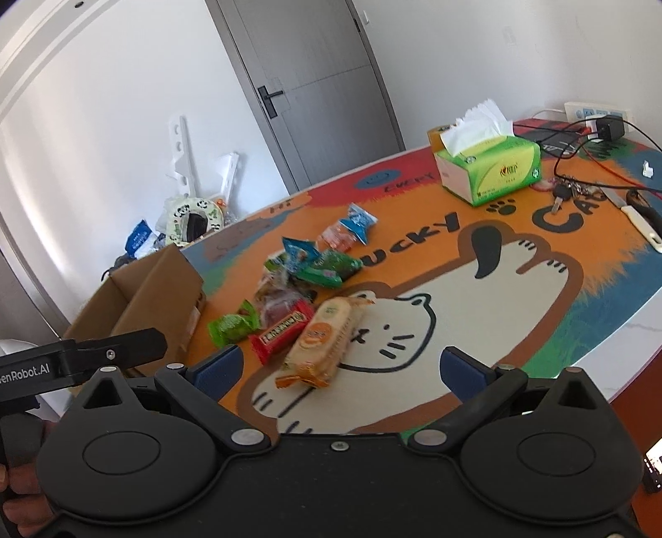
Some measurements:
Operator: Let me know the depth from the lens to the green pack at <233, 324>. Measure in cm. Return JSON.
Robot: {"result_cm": 30.3}
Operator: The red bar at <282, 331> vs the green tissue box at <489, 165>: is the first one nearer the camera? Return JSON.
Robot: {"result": true}
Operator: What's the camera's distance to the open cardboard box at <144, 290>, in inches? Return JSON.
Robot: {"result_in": 11.3}
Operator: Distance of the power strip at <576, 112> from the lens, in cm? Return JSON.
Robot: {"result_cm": 44.9}
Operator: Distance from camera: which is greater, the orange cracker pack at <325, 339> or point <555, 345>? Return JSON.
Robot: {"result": "orange cracker pack at <325, 339>"}
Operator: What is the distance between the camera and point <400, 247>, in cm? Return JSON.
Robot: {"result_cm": 34.8}
